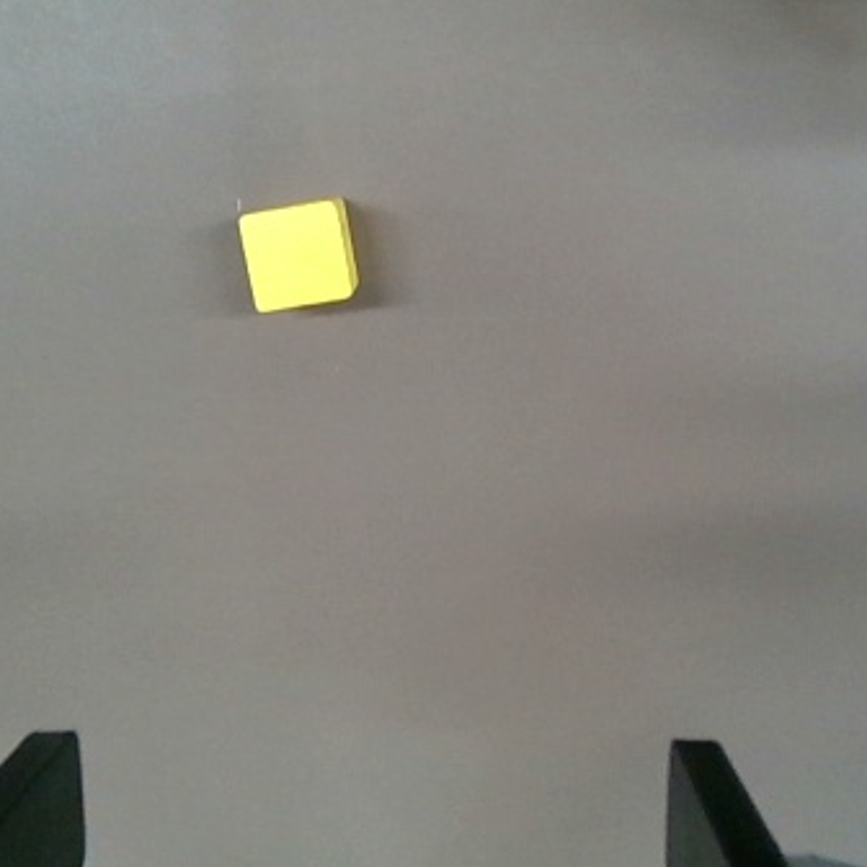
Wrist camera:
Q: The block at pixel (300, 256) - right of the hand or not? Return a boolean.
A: false
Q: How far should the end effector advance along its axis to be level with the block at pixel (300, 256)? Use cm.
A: roughly 33.9cm
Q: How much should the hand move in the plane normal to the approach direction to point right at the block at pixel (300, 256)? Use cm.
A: left: 5.9cm / up: 9.2cm
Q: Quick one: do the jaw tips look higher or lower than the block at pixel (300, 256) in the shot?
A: lower
